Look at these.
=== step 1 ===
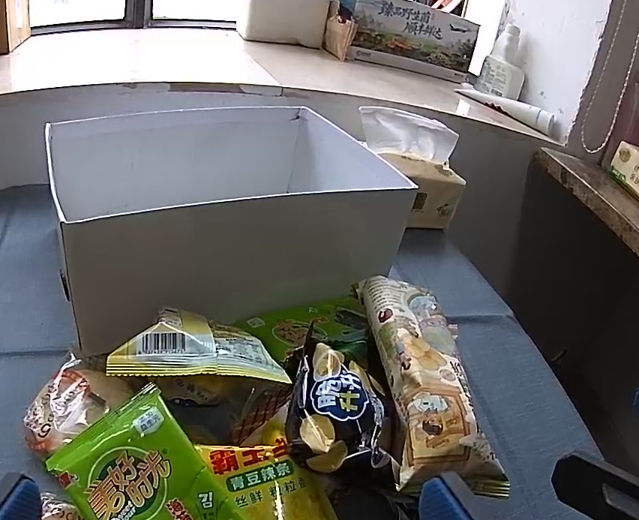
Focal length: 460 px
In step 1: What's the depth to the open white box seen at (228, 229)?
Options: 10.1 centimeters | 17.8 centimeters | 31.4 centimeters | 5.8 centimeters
31.4 centimeters
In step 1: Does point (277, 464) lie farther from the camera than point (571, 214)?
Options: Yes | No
No
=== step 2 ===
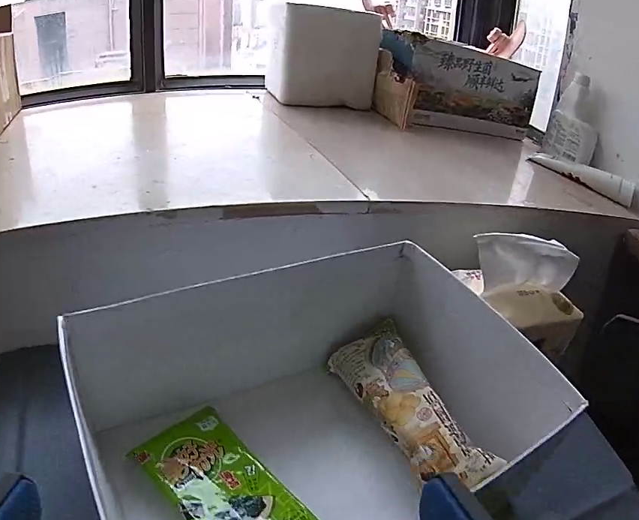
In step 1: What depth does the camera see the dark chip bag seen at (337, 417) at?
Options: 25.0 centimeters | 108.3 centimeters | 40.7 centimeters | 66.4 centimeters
25.0 centimeters
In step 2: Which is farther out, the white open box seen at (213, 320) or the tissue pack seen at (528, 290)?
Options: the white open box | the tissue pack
the tissue pack
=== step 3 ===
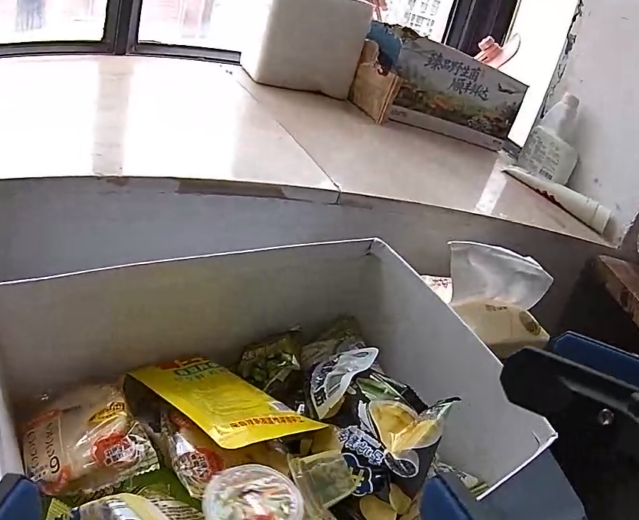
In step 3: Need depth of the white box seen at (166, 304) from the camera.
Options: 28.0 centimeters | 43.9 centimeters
28.0 centimeters
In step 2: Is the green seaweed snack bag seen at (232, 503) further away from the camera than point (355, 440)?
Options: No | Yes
No
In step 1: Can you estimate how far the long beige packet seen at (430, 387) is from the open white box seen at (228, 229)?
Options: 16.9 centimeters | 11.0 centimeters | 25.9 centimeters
16.9 centimeters
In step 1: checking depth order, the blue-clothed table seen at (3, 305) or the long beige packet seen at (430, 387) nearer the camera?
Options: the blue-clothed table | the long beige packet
the long beige packet
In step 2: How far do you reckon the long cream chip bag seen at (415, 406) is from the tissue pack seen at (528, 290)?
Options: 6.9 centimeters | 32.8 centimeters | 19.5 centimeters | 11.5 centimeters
19.5 centimeters
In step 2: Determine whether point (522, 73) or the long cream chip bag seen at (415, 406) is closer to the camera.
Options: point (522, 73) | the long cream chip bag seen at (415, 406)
the long cream chip bag seen at (415, 406)
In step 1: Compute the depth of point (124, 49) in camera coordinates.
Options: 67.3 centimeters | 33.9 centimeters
67.3 centimeters
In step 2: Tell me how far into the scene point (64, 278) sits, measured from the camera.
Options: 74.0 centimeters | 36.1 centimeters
36.1 centimeters
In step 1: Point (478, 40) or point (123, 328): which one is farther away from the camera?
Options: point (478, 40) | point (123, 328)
point (478, 40)
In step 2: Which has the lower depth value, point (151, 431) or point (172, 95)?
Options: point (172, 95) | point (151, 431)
point (151, 431)
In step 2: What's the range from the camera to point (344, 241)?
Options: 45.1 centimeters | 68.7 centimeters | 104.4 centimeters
45.1 centimeters
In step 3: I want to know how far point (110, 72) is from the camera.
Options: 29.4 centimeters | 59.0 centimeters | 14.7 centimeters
59.0 centimeters
